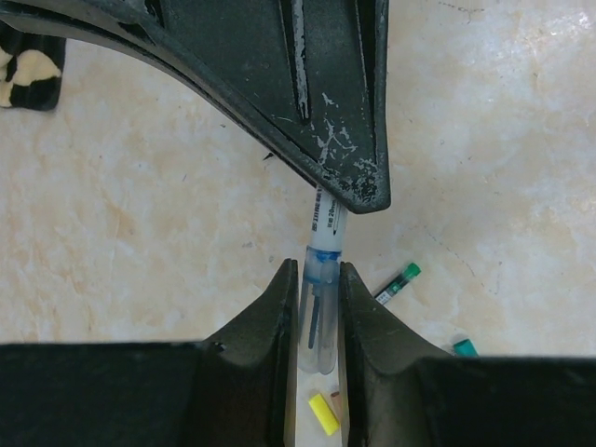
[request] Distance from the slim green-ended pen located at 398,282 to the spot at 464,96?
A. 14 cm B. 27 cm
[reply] A
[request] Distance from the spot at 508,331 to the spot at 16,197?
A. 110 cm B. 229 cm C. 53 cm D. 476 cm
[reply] C
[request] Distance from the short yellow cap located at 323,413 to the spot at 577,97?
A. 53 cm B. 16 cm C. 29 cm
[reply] C
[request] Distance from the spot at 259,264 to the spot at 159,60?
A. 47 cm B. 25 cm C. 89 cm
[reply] B
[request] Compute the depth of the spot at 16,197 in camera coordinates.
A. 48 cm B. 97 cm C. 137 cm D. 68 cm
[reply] A
